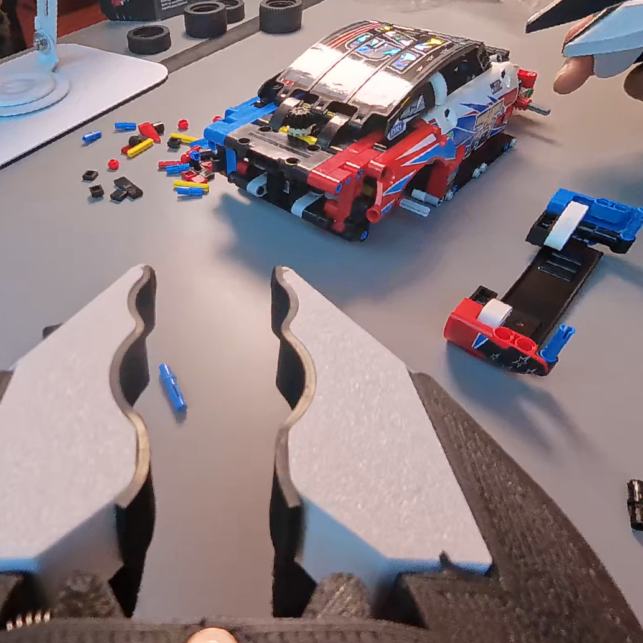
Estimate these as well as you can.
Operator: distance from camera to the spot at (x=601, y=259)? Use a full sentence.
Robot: In camera coordinates, the spot at (x=601, y=259) has a depth of 28.6 cm.
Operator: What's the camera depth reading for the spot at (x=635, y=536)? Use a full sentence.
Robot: The estimated depth of the spot at (x=635, y=536) from the camera is 18.8 cm.
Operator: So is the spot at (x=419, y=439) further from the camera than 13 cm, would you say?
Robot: no
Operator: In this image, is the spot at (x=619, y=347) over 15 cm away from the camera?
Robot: yes
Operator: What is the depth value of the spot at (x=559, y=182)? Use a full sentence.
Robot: The distance between the lens and the spot at (x=559, y=182) is 33.5 cm.
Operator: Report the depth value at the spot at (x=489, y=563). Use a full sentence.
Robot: In camera coordinates, the spot at (x=489, y=563) has a depth of 6.9 cm.
